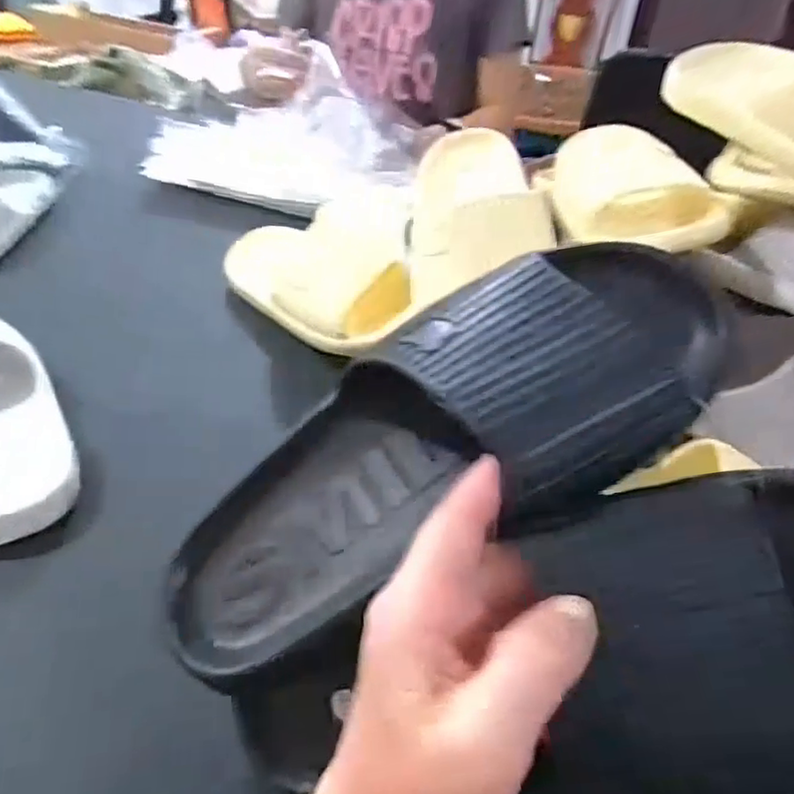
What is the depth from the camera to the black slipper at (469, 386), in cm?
25.7
